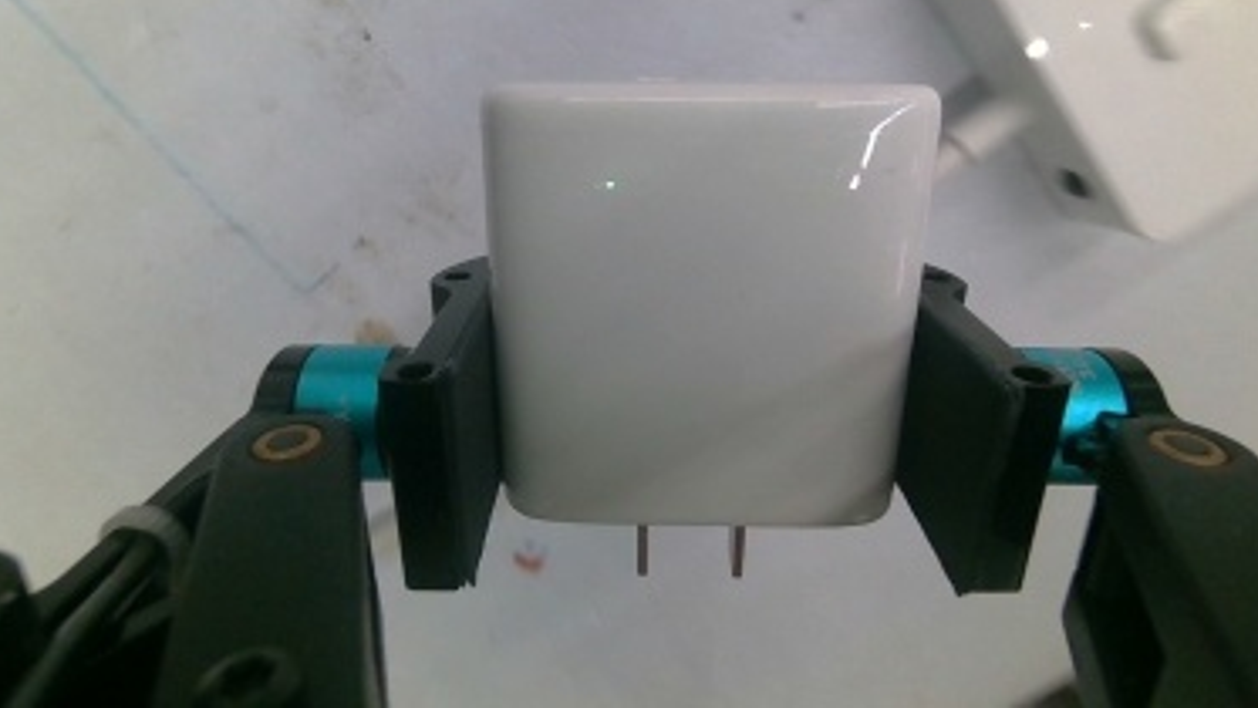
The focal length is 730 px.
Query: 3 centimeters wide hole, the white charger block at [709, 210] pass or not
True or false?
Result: False.
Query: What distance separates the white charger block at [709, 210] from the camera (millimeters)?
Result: About 80 millimeters.
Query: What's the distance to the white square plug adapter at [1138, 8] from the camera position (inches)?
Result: About 6.2 inches.
